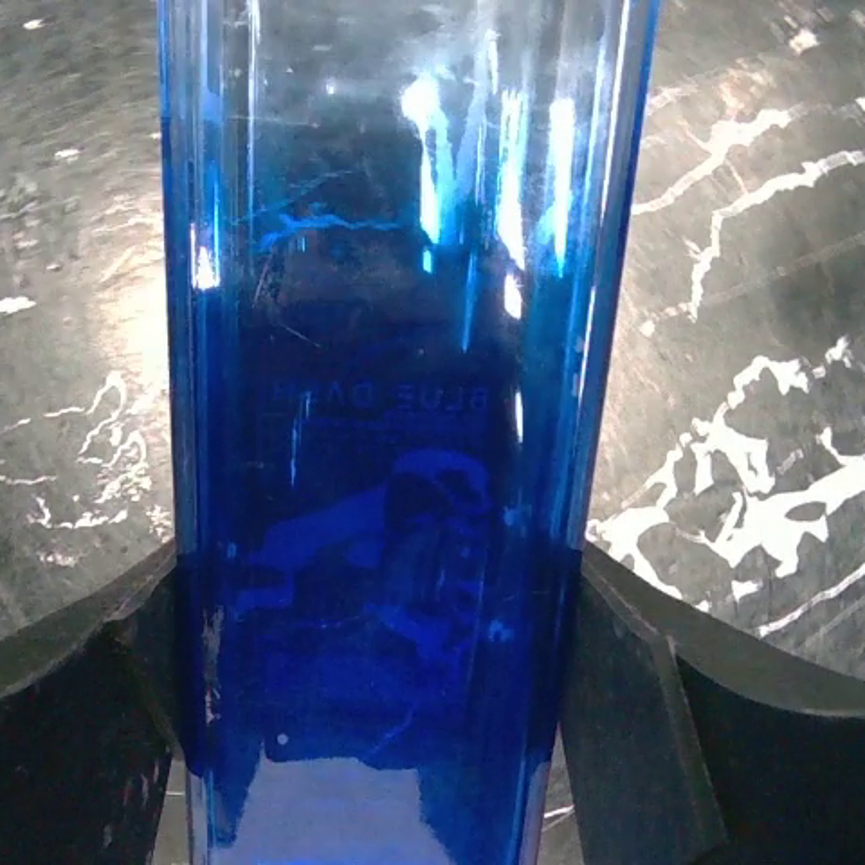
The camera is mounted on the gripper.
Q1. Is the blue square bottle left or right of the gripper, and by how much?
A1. Right: 0.3 cm

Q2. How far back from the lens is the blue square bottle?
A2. 9.6 cm

